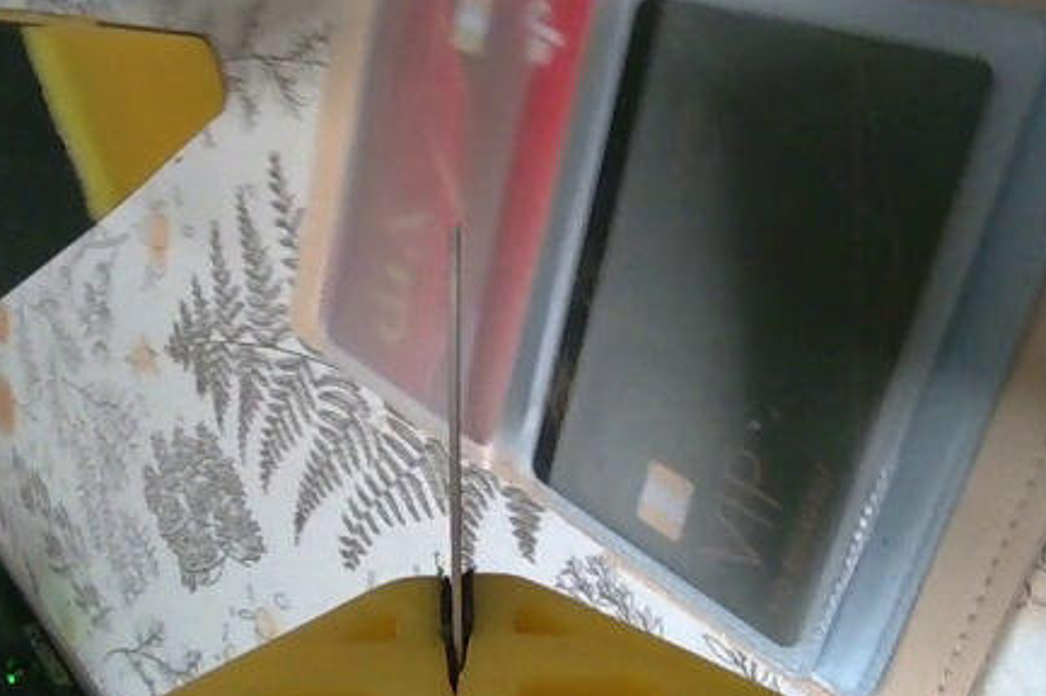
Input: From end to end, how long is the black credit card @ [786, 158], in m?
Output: 0.086 m.
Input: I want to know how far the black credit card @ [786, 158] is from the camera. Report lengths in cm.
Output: 13.2 cm.
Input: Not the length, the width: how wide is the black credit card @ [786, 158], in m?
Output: 0.052 m.
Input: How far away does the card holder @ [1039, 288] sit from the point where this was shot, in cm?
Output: 11.6 cm.
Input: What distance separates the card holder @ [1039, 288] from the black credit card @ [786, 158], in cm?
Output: 3.5 cm.
